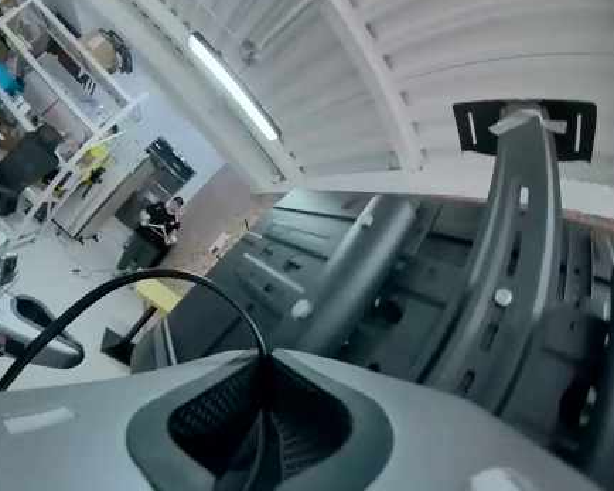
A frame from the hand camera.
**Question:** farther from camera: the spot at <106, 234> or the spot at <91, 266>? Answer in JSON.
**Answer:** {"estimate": "spot at <106, 234>"}

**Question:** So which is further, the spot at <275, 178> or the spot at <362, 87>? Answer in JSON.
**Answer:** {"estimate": "spot at <275, 178>"}

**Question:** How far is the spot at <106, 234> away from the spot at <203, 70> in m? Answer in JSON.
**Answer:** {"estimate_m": 3.72}

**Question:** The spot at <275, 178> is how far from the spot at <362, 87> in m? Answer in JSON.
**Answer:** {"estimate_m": 1.74}

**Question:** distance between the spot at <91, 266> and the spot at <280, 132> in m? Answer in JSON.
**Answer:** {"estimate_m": 3.07}

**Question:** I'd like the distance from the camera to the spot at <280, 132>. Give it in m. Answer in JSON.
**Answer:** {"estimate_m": 1.72}

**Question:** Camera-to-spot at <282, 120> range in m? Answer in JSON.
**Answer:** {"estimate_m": 2.12}

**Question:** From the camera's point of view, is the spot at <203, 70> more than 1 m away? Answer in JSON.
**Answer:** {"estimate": true}

